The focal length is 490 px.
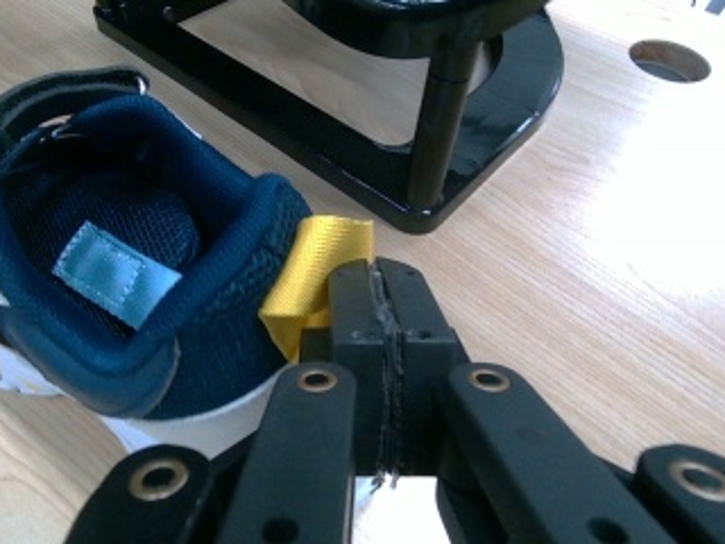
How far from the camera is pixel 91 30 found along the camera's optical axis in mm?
311

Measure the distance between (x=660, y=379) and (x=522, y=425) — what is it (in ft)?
0.544

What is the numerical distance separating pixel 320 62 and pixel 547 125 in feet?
0.459

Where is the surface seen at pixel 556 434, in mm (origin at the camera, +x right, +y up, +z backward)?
(23, -20, -62)

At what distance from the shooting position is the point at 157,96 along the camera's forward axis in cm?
27.5

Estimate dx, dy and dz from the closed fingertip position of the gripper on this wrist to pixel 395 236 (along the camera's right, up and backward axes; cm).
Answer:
(1.4, 2.3, -11.5)

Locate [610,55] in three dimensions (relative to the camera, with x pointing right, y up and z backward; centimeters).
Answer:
(16.1, 14.1, -33.0)

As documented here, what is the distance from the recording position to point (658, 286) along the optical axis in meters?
0.223

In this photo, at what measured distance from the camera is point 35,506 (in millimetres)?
152

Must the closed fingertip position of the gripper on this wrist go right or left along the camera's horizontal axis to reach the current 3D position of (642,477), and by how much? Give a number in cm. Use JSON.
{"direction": "right", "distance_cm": 3.1}

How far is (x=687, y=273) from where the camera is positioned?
0.749 feet

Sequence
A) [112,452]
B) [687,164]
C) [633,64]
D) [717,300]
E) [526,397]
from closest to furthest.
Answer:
1. [526,397]
2. [112,452]
3. [717,300]
4. [687,164]
5. [633,64]

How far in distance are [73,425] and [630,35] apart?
400mm

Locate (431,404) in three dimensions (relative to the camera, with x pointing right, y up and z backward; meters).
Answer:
(0.011, -0.021, -0.078)

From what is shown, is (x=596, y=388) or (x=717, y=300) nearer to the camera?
(x=596, y=388)

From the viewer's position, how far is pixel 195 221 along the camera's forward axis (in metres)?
0.135

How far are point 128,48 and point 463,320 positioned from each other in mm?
265

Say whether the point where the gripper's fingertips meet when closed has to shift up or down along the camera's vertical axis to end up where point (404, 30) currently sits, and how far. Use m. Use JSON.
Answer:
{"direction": "up", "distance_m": 0.081}

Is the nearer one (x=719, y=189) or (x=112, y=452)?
(x=112, y=452)

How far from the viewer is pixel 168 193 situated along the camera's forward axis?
13.6 centimetres

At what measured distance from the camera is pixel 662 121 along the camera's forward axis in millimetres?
292

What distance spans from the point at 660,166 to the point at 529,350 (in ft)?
0.471

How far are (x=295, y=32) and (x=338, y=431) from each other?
318 mm

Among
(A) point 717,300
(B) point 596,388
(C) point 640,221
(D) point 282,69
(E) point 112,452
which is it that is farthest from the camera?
(D) point 282,69

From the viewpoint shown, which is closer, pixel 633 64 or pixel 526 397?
pixel 526 397

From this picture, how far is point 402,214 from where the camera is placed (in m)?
0.224

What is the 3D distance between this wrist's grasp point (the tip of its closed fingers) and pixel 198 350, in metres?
0.042
